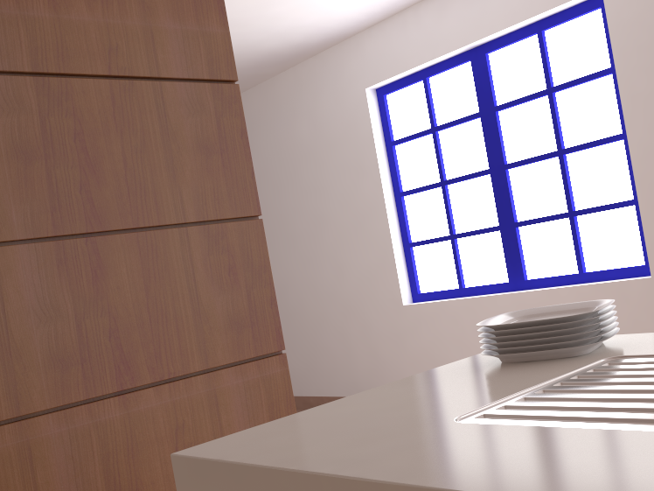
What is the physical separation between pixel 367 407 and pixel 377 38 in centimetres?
412

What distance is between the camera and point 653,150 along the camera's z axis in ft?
12.0

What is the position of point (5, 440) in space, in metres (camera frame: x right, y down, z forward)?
(-0.72, 0.44, 1.75)

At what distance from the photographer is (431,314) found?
4854mm

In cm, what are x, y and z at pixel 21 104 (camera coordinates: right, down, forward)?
(-73, -33, 188)

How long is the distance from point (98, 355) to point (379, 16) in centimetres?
344

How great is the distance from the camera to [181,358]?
2.05m

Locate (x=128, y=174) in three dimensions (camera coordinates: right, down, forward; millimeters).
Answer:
(-512, -182, 2036)

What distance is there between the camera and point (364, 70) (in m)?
5.07

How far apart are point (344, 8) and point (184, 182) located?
274 cm

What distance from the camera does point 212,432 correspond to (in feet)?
6.83

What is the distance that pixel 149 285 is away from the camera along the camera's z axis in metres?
2.03

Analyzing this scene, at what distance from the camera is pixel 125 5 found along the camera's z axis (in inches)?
82.6

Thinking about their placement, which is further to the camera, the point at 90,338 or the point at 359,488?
the point at 90,338

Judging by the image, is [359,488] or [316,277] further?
[316,277]

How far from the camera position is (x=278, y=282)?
19.8 feet

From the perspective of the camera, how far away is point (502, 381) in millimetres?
1159

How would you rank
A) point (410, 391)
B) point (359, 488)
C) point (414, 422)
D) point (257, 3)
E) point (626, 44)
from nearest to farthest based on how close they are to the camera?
1. point (359, 488)
2. point (414, 422)
3. point (410, 391)
4. point (626, 44)
5. point (257, 3)

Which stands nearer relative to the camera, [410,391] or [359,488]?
[359,488]

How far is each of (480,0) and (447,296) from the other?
1.77 m

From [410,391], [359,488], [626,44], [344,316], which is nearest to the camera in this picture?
[359,488]

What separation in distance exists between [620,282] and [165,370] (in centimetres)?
264

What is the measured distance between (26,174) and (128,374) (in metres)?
0.54
